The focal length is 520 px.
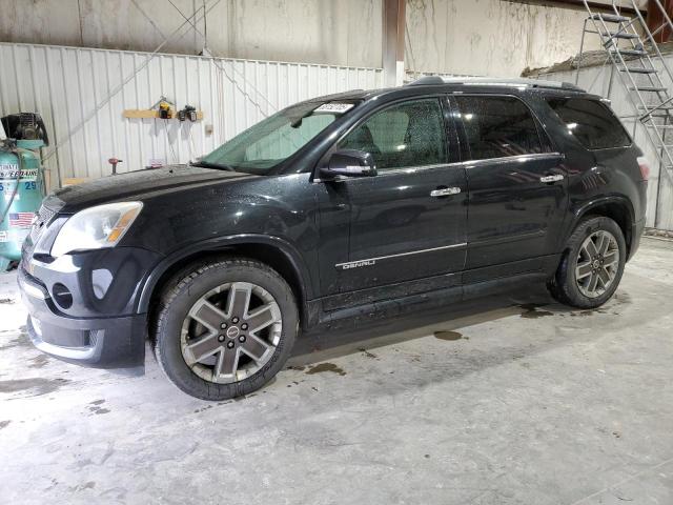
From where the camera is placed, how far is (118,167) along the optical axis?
704 centimetres

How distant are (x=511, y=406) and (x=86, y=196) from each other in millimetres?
2342

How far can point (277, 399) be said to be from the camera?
2670 mm

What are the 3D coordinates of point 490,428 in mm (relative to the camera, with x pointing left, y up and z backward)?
(-702, -802, -2375)

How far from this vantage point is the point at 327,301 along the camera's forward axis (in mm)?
2834

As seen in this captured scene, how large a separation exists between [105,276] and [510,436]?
6.31 ft

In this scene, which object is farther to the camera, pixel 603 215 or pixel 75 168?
pixel 75 168

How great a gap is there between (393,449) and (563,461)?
69 cm

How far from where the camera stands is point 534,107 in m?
3.49

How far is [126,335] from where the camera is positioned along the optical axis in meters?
2.36

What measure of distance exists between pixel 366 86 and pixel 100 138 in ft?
13.7

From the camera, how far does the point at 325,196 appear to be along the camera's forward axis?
2.71 m

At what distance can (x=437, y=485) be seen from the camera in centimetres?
198

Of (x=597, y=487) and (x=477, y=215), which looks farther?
(x=477, y=215)

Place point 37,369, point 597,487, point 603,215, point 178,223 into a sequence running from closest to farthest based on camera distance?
point 597,487, point 178,223, point 37,369, point 603,215

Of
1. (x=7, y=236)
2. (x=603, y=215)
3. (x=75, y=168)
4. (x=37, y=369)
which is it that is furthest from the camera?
(x=75, y=168)

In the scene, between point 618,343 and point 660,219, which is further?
point 660,219

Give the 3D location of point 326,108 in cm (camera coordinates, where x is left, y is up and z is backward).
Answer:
(6, 87, -316)

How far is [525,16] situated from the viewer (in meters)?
10.3

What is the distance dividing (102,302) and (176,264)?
1.18 ft

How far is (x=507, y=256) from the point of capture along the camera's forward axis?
3.38 m

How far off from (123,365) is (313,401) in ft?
3.07

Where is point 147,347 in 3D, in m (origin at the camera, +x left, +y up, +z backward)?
(1.21, -0.61, -3.35)
